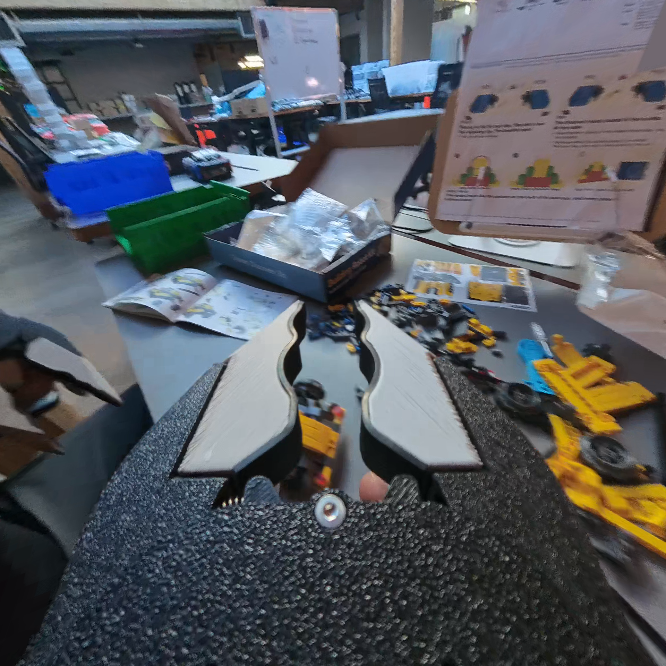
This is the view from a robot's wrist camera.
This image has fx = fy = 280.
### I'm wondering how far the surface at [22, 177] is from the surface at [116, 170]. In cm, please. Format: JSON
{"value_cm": 460.2}

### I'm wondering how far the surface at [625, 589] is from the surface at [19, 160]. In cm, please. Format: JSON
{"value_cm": 481.2}

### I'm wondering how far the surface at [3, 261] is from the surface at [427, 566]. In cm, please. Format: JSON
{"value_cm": 442.1}

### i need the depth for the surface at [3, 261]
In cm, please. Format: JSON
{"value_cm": 282.8}

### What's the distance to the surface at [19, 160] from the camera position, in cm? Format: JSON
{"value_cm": 290.5}

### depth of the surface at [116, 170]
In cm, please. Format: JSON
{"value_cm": 76.1}

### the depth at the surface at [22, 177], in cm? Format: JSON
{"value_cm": 353.4}

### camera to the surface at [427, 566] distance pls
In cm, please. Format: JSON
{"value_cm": 4.5}

